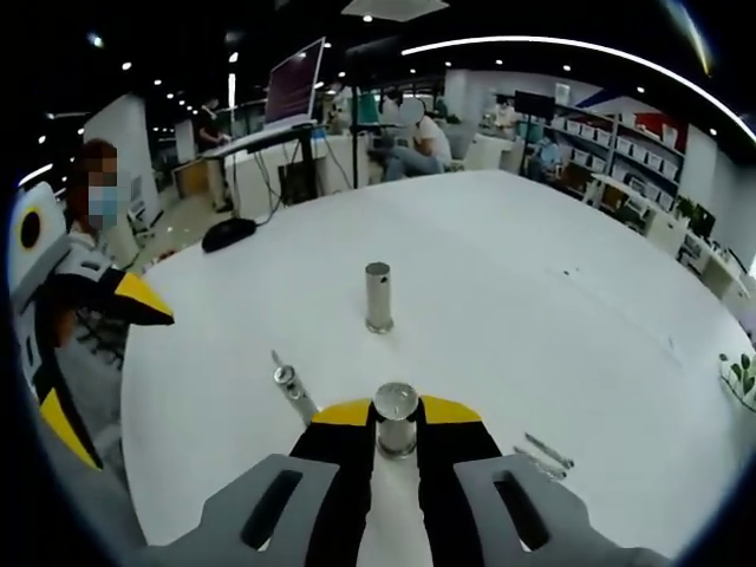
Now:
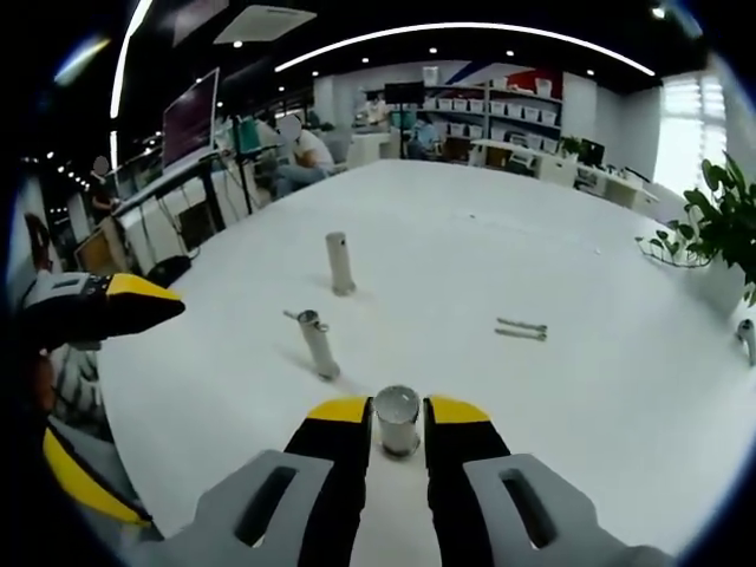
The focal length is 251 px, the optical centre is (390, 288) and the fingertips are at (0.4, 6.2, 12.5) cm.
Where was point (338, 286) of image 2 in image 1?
[373, 322]
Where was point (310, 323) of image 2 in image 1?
[286, 384]
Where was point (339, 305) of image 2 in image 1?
[367, 343]
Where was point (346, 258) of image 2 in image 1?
[387, 295]
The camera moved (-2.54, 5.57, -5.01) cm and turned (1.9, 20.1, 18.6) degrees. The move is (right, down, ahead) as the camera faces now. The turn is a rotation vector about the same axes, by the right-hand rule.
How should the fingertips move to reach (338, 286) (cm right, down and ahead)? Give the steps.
Match in image 1: (373, 322)
Lens distortion: small
Corrected for the turn = (373, 322) rotated by (-1.9, -20.1, -18.6) degrees = (295, 353)
Shift in y = 353 - 286 = 67 px
Pixels from centre = 353 - 288 = 65 px
Depth = (focal length * move down - pixels from centre * move ahead) / shift = (251 * 5.57 - 65 * (-5.01)) / 67 = (1398.07 - (-325.65)) / 67 = 1723.72 / 67 = 25.7 cm
Right of the camera = (x - centre x) * depth / focal length = (338 - 390) * 25.7 / 251 = -5.3 cm
Down from the camera = (y - centre y) * depth / focal length = (286 - 288) * 25.7 / 251 = -0.2 cm
From the fingertips = (right, down, depth) - fingertips = (-5.3, -0.2, 25.7) - (0.4, 6.2, 12.5) = (-5.7, -6.4, 13.2) cm
Between the fingers? no
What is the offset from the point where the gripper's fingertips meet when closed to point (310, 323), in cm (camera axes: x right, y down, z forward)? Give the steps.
Match in image 1: (286, 384)
Lens distortion: too large to triangulate
Depth ~ 14.3 cm
Right of the camera ~ -4.8 cm
Down from the camera ~ 2.1 cm
From the fingertips = (right, down, depth) - fingertips = (-4.8, 2.1, 14.3) - (0.4, 6.2, 12.5) = (-5.2, -4.1, 1.8) cm
Between the fingers? no
